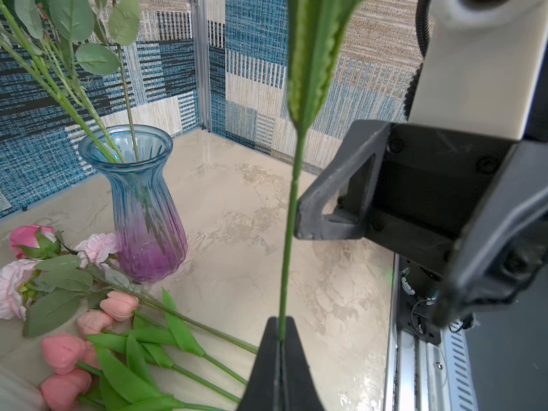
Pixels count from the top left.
### Is the point at [387, 33] at a shallower depth than the point at [483, 354]? Yes or no?
no

### How far from the camera would you say the point at [246, 132] is? Report lengths in cm. Say it as you would aloud.
eighty-five centimetres

### Please report the distance between the lens and the point at [206, 375]. Report lengths in cm. Say it as you would aloud.
thirty-two centimetres

### Tell me the distance from the viewpoint to the point at [263, 15]. Report lengths in cm. Say it as you would aloud.
sixty-two centimetres

### How far back is the point at [150, 329] relative to the point at [528, 98], as seen by the camera? Report lengths in cm. Say it as you would aloud.
twenty-three centimetres

### how far away is the point at [206, 375] from the point at [528, 98]
Report lengths in cm. Say it as you would aloud.
forty centimetres

